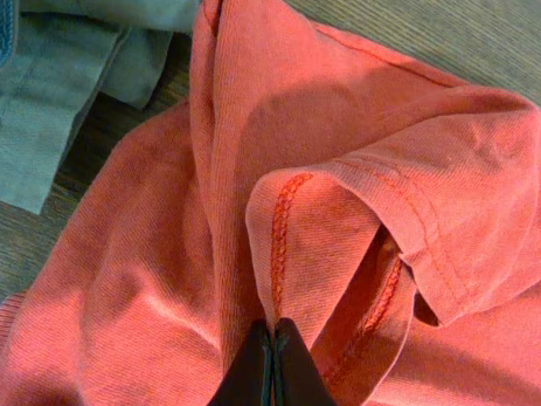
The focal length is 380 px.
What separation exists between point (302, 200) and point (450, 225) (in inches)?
2.26

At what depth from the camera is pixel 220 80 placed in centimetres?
13.1

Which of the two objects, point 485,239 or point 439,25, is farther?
point 439,25

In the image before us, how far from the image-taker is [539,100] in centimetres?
18.9

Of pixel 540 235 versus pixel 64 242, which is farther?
pixel 540 235

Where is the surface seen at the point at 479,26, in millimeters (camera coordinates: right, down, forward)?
(105, -89, 187)

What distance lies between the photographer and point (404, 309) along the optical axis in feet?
0.437

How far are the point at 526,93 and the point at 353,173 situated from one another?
0.129 metres

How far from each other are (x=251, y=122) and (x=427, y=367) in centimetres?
11.9

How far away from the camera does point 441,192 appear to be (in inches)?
5.17

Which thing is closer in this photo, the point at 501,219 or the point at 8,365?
the point at 8,365

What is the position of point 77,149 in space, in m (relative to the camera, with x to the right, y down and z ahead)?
(-0.072, -0.020, 0.142)

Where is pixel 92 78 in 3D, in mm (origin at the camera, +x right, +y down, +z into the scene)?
(-58, -40, 124)

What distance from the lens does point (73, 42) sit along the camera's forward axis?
12.2 centimetres

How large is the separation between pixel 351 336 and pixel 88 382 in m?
0.090

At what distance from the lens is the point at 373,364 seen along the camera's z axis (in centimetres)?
13.0

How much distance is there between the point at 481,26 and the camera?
0.187 metres

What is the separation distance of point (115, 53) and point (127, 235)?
0.206 ft

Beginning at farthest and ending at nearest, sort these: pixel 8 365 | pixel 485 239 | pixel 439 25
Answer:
pixel 439 25, pixel 485 239, pixel 8 365

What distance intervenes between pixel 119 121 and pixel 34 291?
0.221 ft

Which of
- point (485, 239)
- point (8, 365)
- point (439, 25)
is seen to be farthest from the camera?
point (439, 25)

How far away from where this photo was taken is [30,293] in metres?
0.123

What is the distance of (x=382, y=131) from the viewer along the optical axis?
159 millimetres
